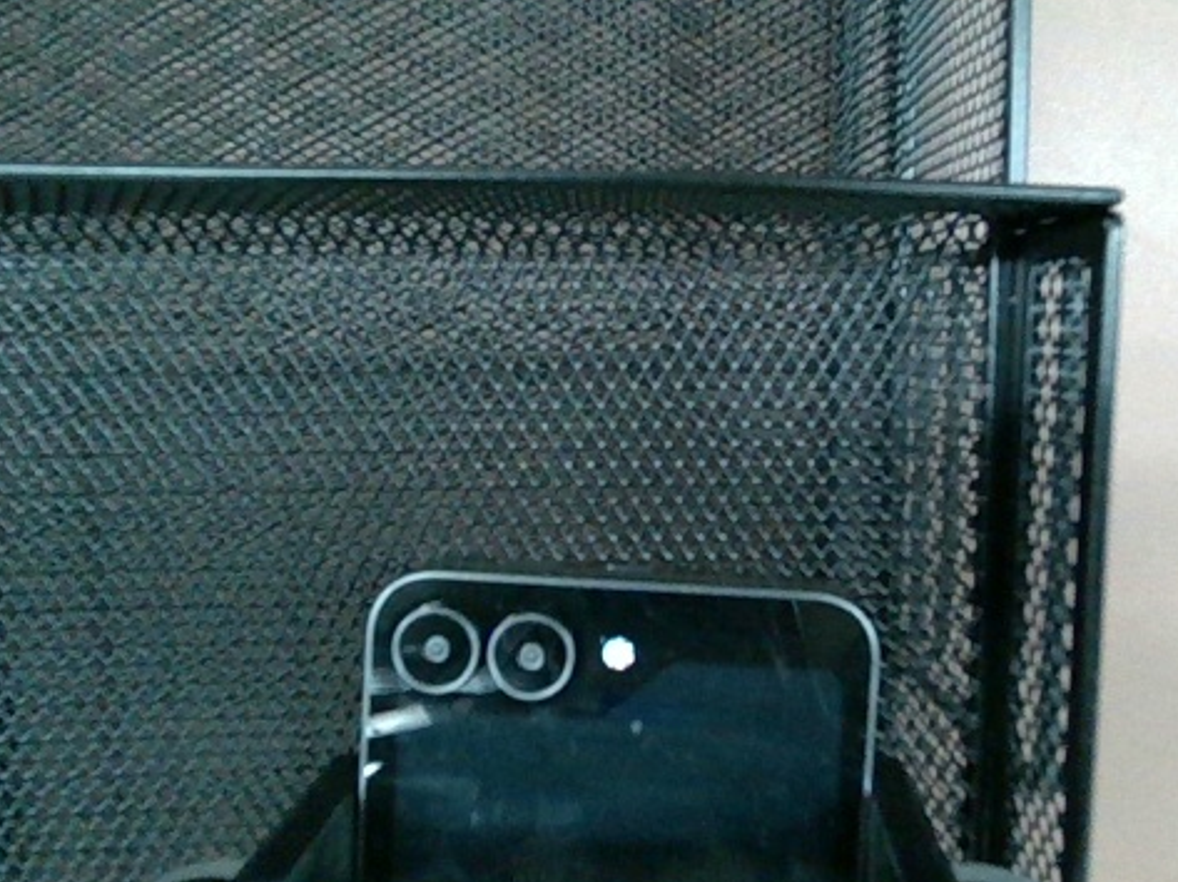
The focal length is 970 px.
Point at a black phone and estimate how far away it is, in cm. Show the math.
Pixel: (618, 766)
Edges: (362, 803), (860, 817)
Size in pixels = √((860 − 362)² + (817 − 803)²) = 498 px
Actual size ≈ 7.3 cm
Depth = focal length × actual size / size in pixels = 970 × 7.3 / 498 = 14.2 cm
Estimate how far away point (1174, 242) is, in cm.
28.0
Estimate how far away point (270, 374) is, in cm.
26.1
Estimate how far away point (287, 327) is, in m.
0.26
